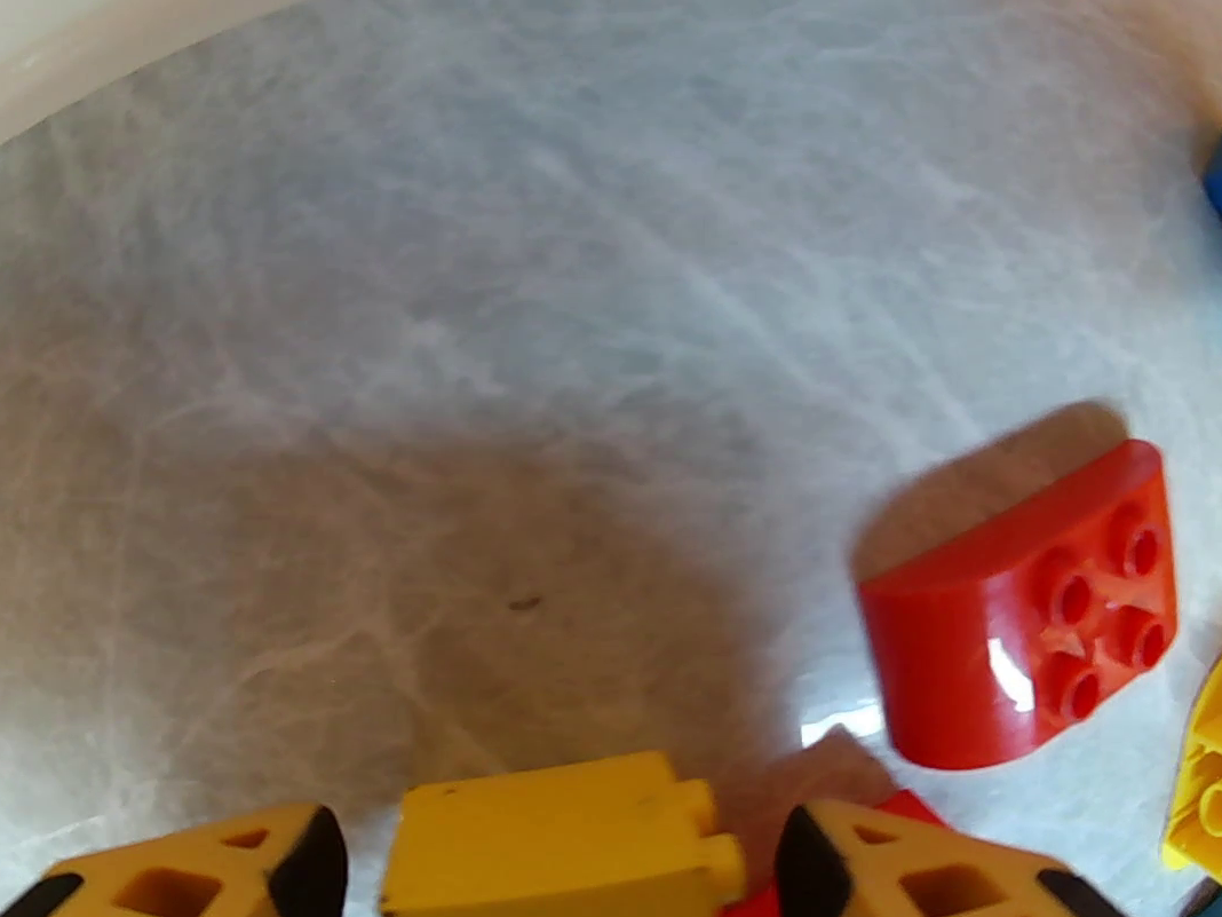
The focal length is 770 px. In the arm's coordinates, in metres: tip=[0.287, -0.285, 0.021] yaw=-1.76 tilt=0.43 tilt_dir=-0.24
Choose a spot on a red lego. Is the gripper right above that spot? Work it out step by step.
Red lego: at (1000, 639)
Where the gripper would land: (502, 804)
Gap right in the picture ≈ 0.067 m
Gap up in the picture ≈ 0.020 m
Picture right, in the arm's axes = (cos(yaw), sin(yaw)) = (cos(-1.76), sin(-1.76)) = (-0.188, -0.982)
Picture up, in the arm's axes = (-sin(yaw), cos(yaw)) = (0.982, -0.188)
Move = gap right * picture right + gap up * picture up = 0.067 * (-0.188, -0.982) + 0.020 * (0.982, -0.188) = (0.007, -0.070) m
Target = tip + move = (0.287, -0.285) + (0.007, -0.070) = (0.294, -0.355) m
Length of the move = sqrt(0.007^2 + (-0.070)^2) = 0.070 m
Lined up (within 0.02 m)? 0.070 >= 0.02, so no
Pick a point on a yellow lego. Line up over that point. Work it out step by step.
Yellow lego: at (558, 887)
Where the gripper would land: (502, 804)
Gap right in the picture ≈ 0.005 m
Gap up in the picture ≈ 0.001 m
Picture right, in the arm's axes = (cos(yaw), sin(yaw)) = (cos(-1.76), sin(-1.76)) = (-0.188, -0.982)
Picture up, in the arm's axes = (-sin(yaw), cos(yaw)) = (0.982, -0.188)
Move = gap right * picture right + gap up * picture up = 0.005 * (-0.188, -0.982) + 0.001 * (0.982, -0.188) = (0.000, -0.005) m
Target = tip + move = (0.287, -0.285) + (0.000, -0.005) = (0.287, -0.290) m
Length of the move = sqrt(0.000^2 + (-0.005)^2) = 0.005 m
Lined up before the move (within 0.02 m)? 0.005 < 0.02, so yes
